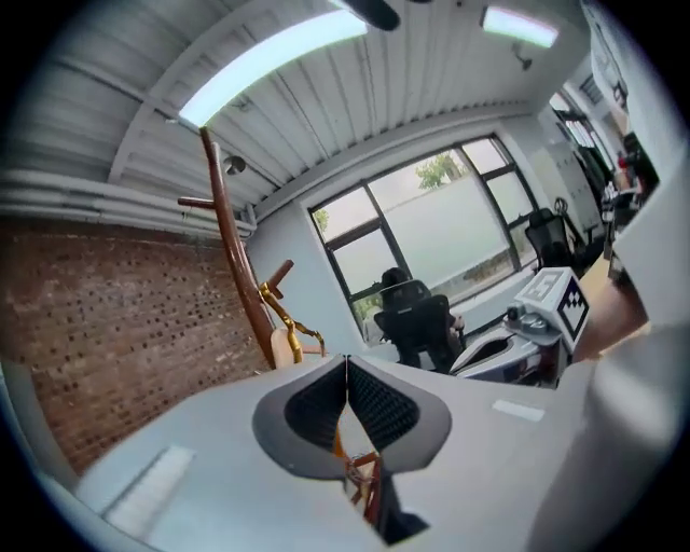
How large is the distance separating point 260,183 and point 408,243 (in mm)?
2148

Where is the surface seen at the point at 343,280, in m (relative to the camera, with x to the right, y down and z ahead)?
(-0.010, 0.096, 2.339)

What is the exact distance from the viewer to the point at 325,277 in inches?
83.23

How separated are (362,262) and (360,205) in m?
0.850

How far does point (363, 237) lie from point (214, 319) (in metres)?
2.131

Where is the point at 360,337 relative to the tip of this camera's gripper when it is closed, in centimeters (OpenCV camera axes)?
(21.5, 81.0, 199.0)

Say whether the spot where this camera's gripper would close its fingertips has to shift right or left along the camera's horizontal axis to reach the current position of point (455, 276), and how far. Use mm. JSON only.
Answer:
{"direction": "right", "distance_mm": 1561}

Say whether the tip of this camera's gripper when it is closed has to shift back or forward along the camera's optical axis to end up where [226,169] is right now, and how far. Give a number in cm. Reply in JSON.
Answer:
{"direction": "forward", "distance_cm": 88.6}

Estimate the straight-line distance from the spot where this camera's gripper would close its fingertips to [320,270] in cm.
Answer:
204.4

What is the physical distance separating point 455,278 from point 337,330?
1.790 meters

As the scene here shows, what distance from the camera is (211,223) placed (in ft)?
4.961

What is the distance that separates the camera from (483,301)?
5.601 ft

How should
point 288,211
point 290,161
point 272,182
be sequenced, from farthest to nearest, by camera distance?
point 288,211 > point 272,182 > point 290,161

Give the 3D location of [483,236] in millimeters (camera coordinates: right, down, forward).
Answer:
(2029, -548, 1904)

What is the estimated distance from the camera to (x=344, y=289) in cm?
233.2

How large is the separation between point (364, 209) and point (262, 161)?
58.35 inches

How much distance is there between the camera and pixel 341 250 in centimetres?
235.8

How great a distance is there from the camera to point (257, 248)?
234.5 cm

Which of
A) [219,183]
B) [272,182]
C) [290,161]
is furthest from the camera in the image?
[272,182]

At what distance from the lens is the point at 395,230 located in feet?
7.143

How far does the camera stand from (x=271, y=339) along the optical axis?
0.765ft

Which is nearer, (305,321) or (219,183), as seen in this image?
(219,183)

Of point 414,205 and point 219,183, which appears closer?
point 219,183

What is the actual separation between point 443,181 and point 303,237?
222.5 centimetres

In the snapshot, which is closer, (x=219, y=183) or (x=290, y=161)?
(x=219, y=183)

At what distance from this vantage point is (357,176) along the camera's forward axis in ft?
6.843

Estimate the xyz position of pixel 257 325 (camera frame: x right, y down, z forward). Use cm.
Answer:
(-14.1, 8.3, 23.9)
